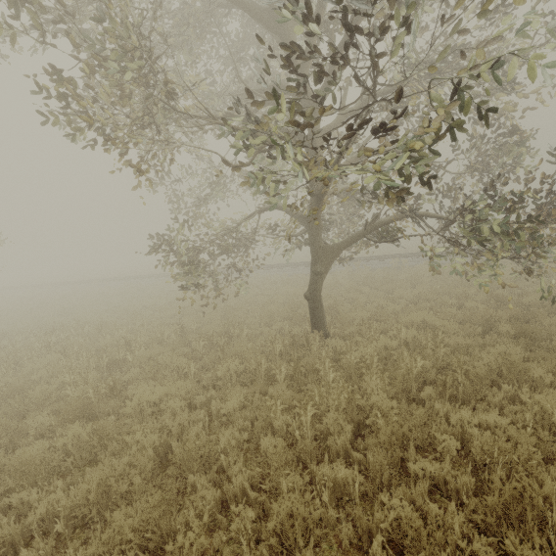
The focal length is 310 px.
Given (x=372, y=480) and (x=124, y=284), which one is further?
(x=124, y=284)

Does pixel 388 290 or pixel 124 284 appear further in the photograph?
pixel 124 284

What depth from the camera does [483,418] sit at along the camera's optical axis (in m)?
4.70

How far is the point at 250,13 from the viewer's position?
7.54 metres

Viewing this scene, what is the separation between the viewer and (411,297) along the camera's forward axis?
473 inches

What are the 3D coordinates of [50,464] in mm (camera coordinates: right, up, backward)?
(-3648, -2993, -5202)

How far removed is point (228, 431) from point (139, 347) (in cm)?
551

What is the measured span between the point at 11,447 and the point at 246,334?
5628 mm

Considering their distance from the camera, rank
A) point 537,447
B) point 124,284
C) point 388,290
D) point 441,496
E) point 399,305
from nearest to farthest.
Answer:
1. point 441,496
2. point 537,447
3. point 399,305
4. point 388,290
5. point 124,284

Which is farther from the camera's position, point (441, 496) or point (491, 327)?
point (491, 327)

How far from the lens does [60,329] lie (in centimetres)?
1280

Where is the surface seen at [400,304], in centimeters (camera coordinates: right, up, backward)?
(461, -100, -1163)

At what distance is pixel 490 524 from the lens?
10.8 ft

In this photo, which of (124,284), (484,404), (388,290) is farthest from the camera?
(124,284)

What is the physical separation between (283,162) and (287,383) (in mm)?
8591

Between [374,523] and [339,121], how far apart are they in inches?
330

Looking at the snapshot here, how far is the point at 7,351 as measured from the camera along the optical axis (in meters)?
10.4

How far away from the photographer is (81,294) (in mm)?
23979

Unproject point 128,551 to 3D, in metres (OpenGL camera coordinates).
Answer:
(-1.66, -3.05, -3.61)

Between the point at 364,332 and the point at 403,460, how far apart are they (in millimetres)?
4011

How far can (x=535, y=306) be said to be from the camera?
29.5ft

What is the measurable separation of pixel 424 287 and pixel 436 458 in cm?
975

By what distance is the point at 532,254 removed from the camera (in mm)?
6490
